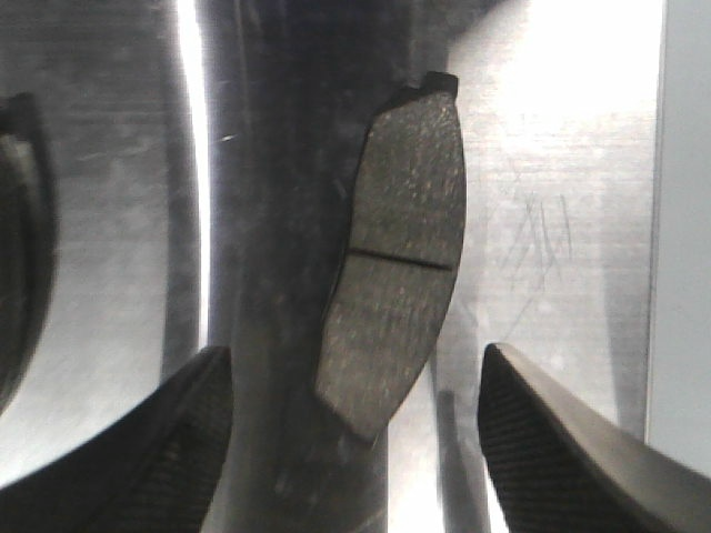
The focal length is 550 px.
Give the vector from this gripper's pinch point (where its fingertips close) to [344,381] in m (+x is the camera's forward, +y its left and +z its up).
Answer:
(0.046, 0.003, -0.011)

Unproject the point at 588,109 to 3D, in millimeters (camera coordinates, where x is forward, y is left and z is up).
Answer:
(169, -72, 43)

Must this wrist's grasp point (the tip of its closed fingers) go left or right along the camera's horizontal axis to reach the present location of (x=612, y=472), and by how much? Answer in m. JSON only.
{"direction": "right", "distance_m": 0.034}

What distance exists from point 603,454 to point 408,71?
128 mm

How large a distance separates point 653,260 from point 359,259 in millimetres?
92

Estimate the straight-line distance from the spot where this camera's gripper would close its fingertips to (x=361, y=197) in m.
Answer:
0.061

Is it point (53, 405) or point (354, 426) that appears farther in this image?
point (53, 405)

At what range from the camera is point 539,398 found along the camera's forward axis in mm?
93

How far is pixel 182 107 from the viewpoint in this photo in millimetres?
183

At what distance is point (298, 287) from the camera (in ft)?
0.596

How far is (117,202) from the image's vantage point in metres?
0.187

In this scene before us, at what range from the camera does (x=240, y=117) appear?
0.180 meters

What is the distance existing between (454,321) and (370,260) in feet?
0.121

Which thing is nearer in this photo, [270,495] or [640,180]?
[640,180]

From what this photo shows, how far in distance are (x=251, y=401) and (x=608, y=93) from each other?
15.1 cm

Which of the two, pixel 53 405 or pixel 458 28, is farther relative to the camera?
pixel 53 405

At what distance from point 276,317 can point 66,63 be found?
11.0cm

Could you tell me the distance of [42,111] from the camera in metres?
0.184

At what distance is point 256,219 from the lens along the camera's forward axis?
7.13 inches

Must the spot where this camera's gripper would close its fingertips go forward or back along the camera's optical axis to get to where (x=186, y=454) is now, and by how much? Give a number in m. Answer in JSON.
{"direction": "back", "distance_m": 0.031}

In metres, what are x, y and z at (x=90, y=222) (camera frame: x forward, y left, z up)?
(0.188, 0.090, 0.009)

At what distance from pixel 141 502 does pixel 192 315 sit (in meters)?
0.119

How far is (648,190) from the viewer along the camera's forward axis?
0.555ft

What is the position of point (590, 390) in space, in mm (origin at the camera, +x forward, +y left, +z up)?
(176, -75, -46)

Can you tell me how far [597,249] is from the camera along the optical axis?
172 mm
